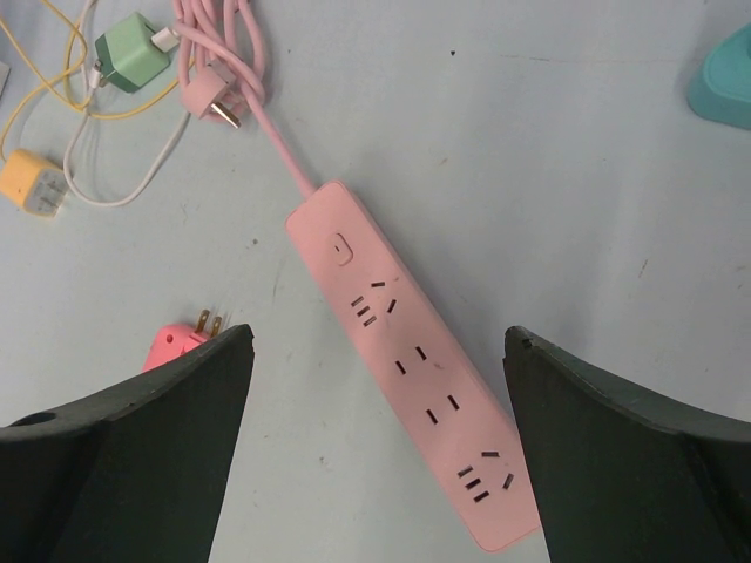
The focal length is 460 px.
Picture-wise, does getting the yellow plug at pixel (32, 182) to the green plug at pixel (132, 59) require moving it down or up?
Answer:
Up
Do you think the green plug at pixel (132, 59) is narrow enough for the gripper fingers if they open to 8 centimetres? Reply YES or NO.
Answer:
YES
